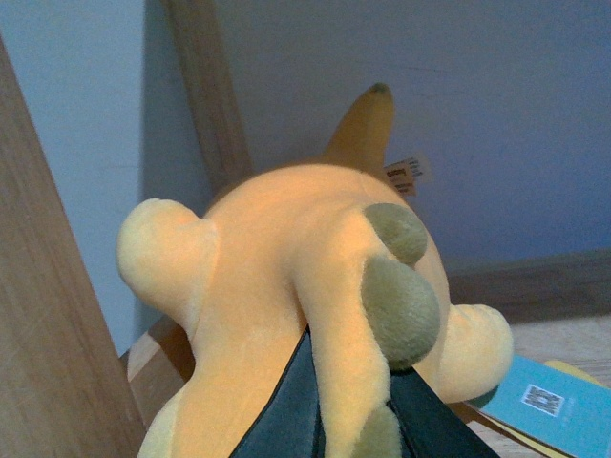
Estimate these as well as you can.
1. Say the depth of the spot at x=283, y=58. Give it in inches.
It's about 13.4 inches away.
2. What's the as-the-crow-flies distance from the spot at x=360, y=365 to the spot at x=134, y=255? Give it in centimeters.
The distance is about 10.4 centimeters.
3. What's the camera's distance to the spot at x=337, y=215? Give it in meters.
I'd estimate 0.092 meters.
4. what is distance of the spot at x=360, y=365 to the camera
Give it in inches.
Somewhere near 2.7 inches.
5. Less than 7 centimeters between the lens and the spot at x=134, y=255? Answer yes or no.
no
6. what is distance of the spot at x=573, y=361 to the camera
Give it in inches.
Roughly 9.9 inches from the viewpoint.
